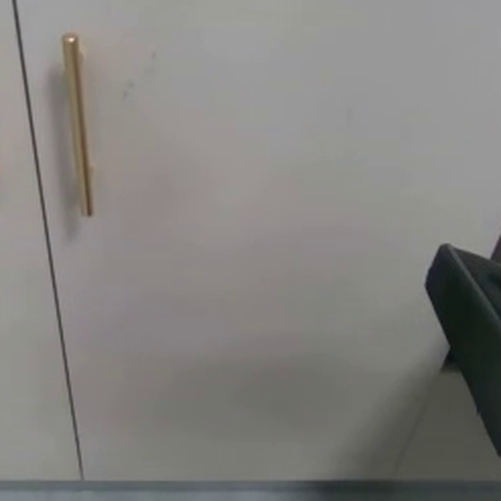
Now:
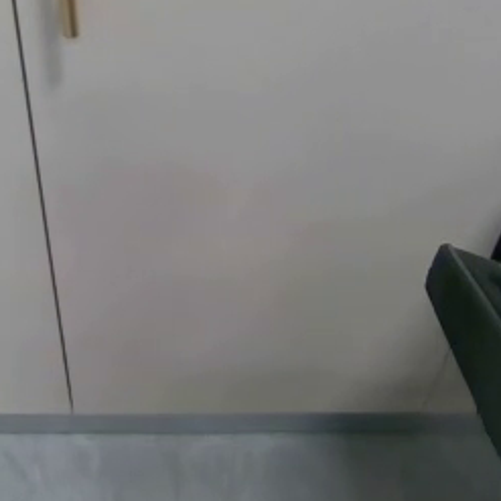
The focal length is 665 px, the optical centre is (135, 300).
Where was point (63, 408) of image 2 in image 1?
[74, 475]
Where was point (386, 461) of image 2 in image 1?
out of view
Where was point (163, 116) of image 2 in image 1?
[164, 261]
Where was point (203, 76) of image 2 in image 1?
[198, 233]
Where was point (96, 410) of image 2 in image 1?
[103, 477]
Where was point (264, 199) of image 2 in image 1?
[250, 320]
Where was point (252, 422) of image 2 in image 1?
[242, 481]
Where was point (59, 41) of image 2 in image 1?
[78, 209]
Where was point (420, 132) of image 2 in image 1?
[381, 272]
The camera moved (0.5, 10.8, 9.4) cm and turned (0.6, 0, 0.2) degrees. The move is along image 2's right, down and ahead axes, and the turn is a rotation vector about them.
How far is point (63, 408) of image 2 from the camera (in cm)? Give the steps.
Same point in image 1: (74, 475)
Lens distortion: small
Corrected for the turn = (74, 475) rotated by (-0.6, 0, -0.2) degrees = (74, 483)
Parallax in y = 483 - 408 = 75 px
Pixels from centre = 483 - 300 = 183 px
Depth = (focal length * move down - pixels from centre * move ahead) / parallax = (665 * 10.8 - 183 * 9.4) / 75 = (7182 - 1720.2) / 75 = 5461.8 / 75 = 72.8 cm
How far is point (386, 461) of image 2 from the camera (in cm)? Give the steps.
Same point in image 1: out of view, so can't triangulate
Depth ~ 80.6 cm
